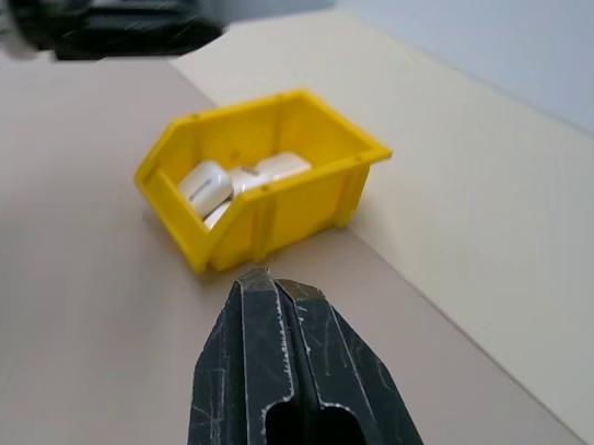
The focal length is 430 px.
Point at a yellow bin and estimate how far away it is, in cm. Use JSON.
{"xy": [272, 215], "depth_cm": 30.9}
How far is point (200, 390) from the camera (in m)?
0.062
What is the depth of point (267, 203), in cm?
29.6
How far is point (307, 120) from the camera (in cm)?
38.5
